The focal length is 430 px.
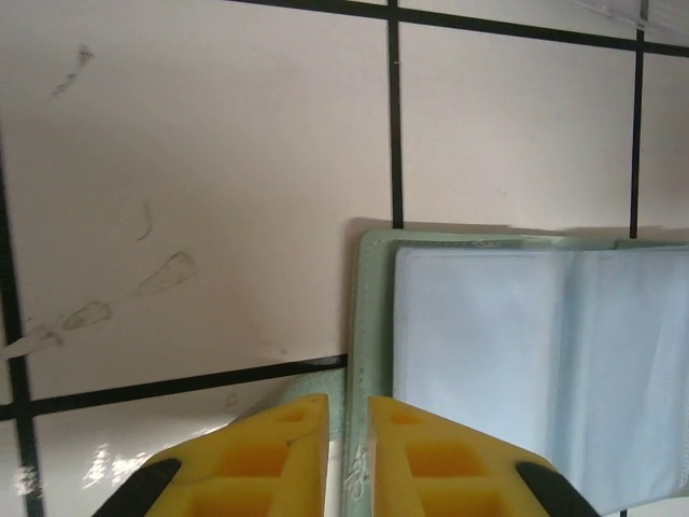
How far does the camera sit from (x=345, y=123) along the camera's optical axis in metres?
0.120

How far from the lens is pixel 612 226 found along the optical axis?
0.157m

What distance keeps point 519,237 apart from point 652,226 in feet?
0.213

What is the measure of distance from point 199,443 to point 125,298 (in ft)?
0.169

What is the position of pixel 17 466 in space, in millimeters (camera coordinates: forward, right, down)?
(101, -78, 49)

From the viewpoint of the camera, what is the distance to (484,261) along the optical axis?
139 mm

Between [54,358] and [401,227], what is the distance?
0.097 meters

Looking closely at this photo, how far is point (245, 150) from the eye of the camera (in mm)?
112

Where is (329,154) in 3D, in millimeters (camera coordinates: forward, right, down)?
(119, -4, -30)

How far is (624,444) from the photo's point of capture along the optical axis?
0.530 ft

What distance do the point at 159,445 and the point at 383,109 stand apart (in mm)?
111

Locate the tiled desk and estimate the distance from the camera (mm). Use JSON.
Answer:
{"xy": [194, 162], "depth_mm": 108}

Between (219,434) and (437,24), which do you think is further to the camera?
(437,24)

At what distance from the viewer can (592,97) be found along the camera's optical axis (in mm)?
149

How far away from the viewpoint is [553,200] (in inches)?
5.78

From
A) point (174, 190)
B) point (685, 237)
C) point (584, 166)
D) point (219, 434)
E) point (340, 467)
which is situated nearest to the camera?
point (219, 434)

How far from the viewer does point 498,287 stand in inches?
5.60

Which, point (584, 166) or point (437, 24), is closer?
point (437, 24)
